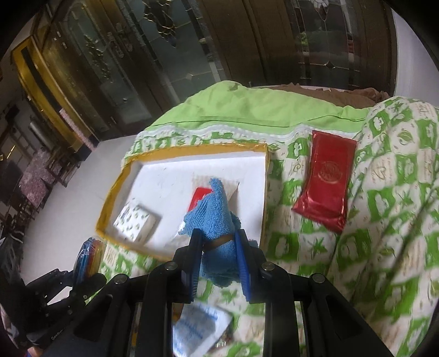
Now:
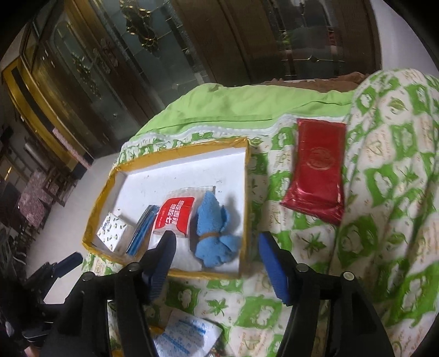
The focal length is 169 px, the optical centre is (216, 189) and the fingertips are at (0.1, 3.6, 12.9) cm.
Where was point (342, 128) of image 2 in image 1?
[353, 144]
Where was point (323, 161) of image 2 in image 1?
[332, 175]
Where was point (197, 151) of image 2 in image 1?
[218, 150]
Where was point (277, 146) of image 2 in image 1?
[292, 155]
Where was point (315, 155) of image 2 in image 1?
[326, 168]
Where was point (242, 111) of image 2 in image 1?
[261, 115]
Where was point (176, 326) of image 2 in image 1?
[191, 313]
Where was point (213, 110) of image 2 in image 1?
[233, 111]
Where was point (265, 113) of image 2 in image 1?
[283, 121]
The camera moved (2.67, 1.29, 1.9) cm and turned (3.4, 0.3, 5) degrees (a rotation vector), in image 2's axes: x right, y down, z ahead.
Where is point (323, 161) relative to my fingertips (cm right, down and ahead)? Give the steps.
Match in image 1: (332, 175)
Lens distortion: large, but it mostly cancels out here
With the camera's turn undone = (332, 175) rotated by (-3.4, -0.3, -5) degrees = (329, 175)
Disparity in y = 175 - 161 = 14 px
Pixels from centre = 175 - 189 = -14 px
Depth = (focal length * move down - pixels from centre * move ahead) / disparity = (169 * 1.29 - (-14) * 1.9) / 14 = (218.01 - (-26.6)) / 14 = 244.61 / 14 = 17.5 cm
Right of the camera ≈ 13.0 cm
Down from the camera ≈ -3.4 cm
From the fingertips = (right, down, depth) - fingertips = (13.0, -3.4, 17.5) - (0.1, 3.6, 12.9) = (12.9, -7.0, 4.6) cm
Between the fingers? no
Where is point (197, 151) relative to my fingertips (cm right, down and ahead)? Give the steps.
Match in image 1: (218, 150)
Lens distortion: small
With the camera's turn undone = (218, 150) rotated by (-3.4, -0.3, -5) degrees = (214, 160)
Disparity in x = 214 - 197 = 17 px
Pixels from centre = 214 - 216 = -2 px
Depth = (focal length * move right - pixels from centre * move ahead) / disparity = (169 * 2.67 - (-2) * 1.9) / 17 = (451.23 - (-3.8)) / 17 = 455.03 / 17 = 26.8 cm
Right of the camera ≈ -3.1 cm
Down from the camera ≈ -6.2 cm
From the fingertips = (right, down, depth) - fingertips = (-3.1, -6.2, 26.8) - (0.1, 3.6, 12.9) = (-3.2, -9.8, 13.9) cm
Between the fingers? no
